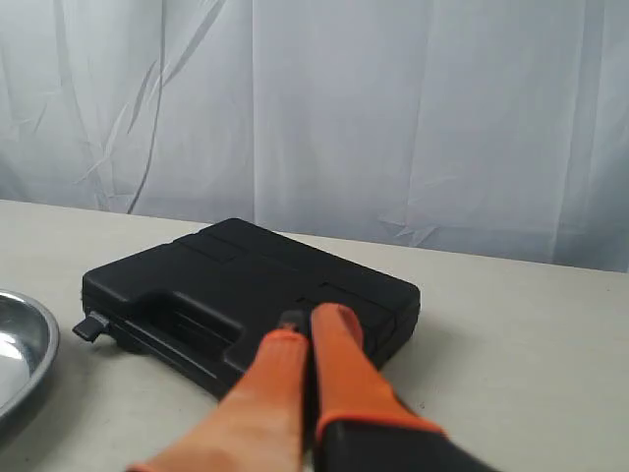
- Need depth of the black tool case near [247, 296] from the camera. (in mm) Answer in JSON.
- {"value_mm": 429}
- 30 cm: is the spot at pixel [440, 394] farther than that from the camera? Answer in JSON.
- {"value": true}
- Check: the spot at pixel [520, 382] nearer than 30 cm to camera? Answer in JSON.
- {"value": false}
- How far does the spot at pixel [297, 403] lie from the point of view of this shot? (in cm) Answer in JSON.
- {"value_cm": 7.8}
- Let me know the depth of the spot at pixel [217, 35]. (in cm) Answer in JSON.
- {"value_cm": 68.9}
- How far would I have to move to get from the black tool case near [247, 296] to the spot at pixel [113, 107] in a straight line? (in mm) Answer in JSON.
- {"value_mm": 463}
